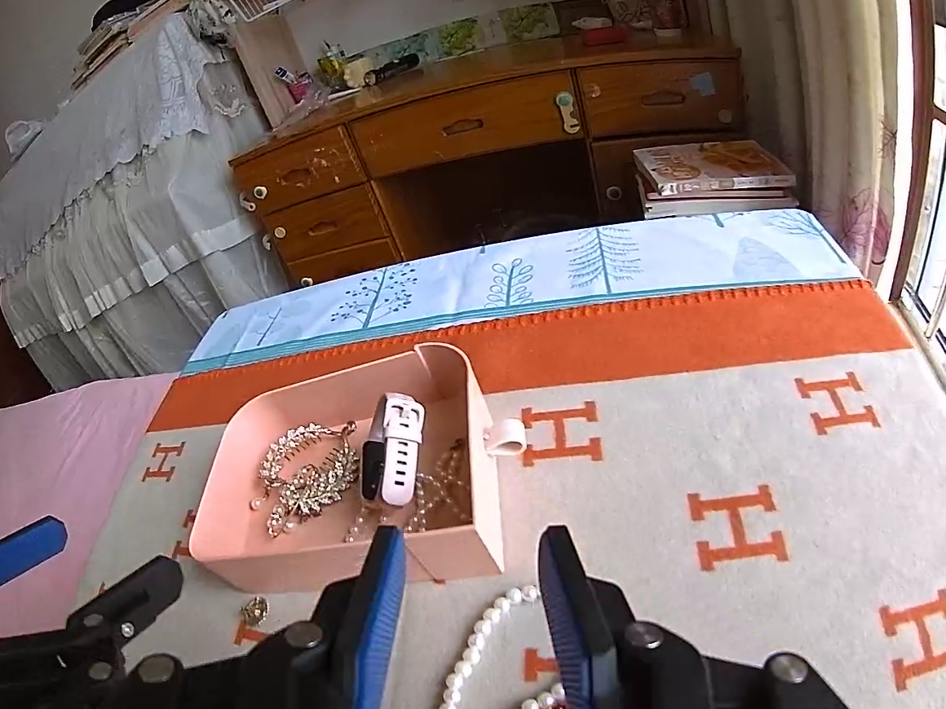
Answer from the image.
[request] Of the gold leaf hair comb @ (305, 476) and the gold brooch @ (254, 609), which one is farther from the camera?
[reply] the gold leaf hair comb
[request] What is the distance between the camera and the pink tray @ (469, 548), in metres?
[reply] 0.219 m
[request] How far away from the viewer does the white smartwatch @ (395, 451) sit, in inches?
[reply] 9.4 in
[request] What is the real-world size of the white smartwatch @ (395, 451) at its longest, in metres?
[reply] 0.057 m
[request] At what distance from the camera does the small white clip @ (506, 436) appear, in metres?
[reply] 0.257 m
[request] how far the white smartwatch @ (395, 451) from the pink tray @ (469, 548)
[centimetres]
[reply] 5.9 cm
